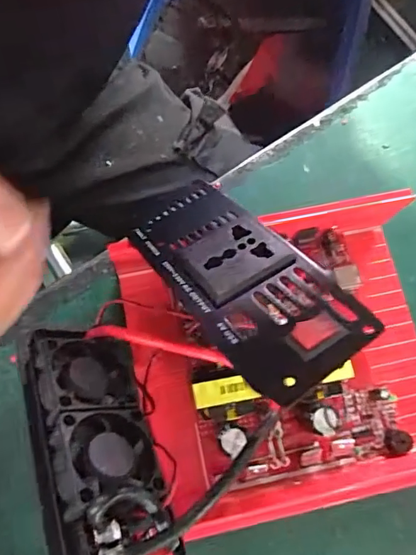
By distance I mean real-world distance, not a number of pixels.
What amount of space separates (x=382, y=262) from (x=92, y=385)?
19.0 cm

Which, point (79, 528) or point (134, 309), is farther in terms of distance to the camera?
point (134, 309)

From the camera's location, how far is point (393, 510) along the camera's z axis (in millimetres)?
269

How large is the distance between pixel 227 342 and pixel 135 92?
0.37m

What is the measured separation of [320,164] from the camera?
1.036 ft

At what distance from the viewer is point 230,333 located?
0.19 m

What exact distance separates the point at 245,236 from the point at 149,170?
0.27 metres

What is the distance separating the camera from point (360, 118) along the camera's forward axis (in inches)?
12.97

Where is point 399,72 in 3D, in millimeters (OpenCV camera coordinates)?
(138, -149, 339)

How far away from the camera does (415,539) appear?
26.5 centimetres

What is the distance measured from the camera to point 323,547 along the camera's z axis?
0.26 meters

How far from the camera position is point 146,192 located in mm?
465

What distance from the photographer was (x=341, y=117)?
33.0cm

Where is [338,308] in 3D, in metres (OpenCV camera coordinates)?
(0.051, 0.012, 0.191)

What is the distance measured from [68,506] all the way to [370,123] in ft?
0.97

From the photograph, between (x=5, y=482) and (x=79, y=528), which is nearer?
(x=79, y=528)

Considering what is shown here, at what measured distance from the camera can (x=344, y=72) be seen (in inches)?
36.31

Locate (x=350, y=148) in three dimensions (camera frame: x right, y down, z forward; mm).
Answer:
(98, -91, 326)

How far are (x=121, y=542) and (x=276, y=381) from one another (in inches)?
3.30

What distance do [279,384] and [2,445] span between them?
0.18 meters

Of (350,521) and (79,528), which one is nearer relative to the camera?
(79,528)
